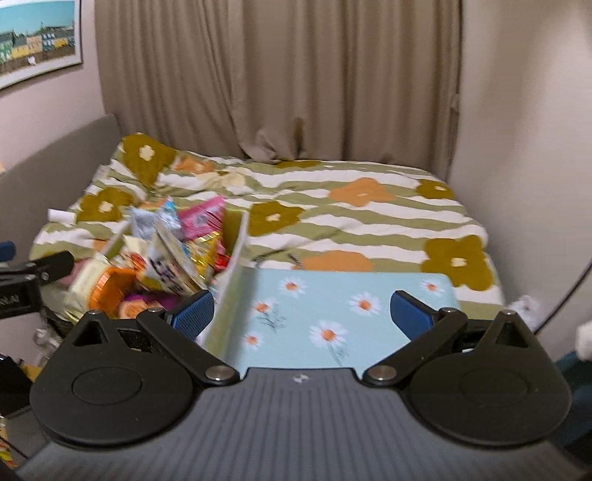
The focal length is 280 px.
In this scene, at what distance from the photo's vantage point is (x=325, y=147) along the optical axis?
1499 mm

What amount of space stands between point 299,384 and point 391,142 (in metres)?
1.575

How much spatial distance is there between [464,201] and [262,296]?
4.093 ft

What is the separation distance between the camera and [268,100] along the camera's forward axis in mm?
1337

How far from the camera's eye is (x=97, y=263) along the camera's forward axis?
1.033ft

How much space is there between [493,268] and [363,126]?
40.83 inches

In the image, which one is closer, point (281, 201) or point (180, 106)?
point (281, 201)

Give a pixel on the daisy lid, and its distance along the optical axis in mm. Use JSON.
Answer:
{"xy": [333, 296], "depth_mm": 498}

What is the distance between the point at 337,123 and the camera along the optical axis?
1.423 m

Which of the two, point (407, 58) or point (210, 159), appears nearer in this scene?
point (407, 58)

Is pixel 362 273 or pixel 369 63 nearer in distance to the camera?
pixel 362 273

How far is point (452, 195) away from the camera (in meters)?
1.181

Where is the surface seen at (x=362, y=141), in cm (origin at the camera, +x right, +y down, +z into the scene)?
(36.3, -50.7, 150.0)

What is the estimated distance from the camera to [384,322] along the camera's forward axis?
44.4cm

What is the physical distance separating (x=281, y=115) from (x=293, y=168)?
1.036 feet

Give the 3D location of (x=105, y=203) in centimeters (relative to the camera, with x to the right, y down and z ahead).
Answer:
(-87.1, -11.6, 101.4)

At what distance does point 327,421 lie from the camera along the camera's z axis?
4.3 centimetres

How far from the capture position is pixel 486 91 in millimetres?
946
